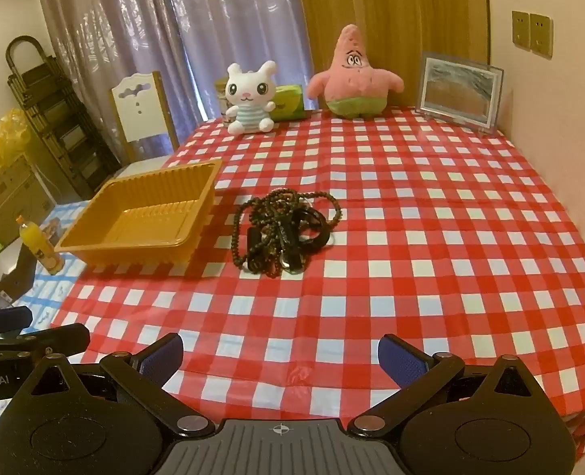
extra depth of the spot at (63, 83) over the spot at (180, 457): 1538 millimeters
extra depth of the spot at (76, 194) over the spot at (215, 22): 414 millimeters
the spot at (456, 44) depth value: 603 millimeters
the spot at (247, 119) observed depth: 699 millimeters
